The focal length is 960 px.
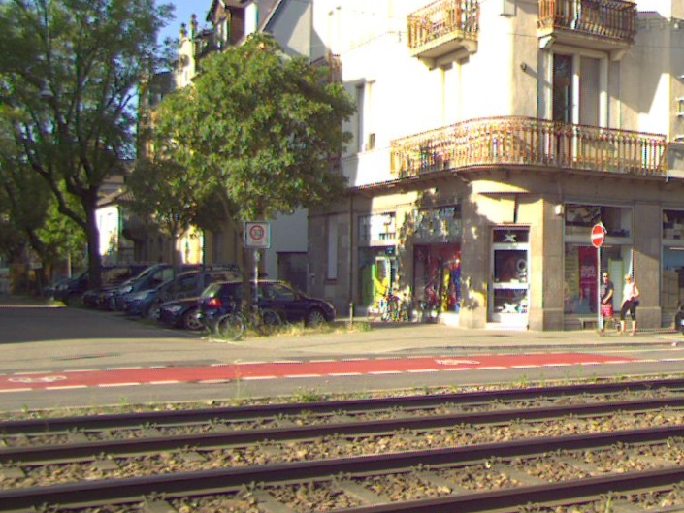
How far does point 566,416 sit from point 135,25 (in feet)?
124

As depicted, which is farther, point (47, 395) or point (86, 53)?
point (86, 53)

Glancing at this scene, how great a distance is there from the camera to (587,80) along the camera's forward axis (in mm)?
27690

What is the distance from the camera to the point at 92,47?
1723 inches

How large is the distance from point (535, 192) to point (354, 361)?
1163 centimetres

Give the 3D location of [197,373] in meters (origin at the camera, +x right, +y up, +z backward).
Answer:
(-2.10, -1.68, -14.86)

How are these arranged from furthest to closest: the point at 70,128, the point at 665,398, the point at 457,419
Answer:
1. the point at 70,128
2. the point at 665,398
3. the point at 457,419

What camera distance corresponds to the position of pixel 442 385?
1219 cm

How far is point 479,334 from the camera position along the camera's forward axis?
23589 mm

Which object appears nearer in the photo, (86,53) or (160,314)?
(160,314)

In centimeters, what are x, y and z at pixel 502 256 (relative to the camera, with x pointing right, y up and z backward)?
(481, 1, -2831)

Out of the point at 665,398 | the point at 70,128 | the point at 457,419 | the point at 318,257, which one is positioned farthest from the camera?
the point at 70,128

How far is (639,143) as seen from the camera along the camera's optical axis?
90.6 feet

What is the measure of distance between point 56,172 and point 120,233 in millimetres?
21113

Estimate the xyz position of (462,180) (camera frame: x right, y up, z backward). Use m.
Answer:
(3.55, 2.14, -27.83)

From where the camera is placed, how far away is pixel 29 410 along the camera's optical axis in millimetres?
10350

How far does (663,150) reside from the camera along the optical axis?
91.2 ft

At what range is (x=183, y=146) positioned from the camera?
91.9ft

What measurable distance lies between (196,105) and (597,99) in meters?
11.5

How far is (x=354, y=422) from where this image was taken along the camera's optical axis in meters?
9.05

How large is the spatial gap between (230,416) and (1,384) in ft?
15.9

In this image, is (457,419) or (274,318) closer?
(457,419)

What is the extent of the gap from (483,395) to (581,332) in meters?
13.9
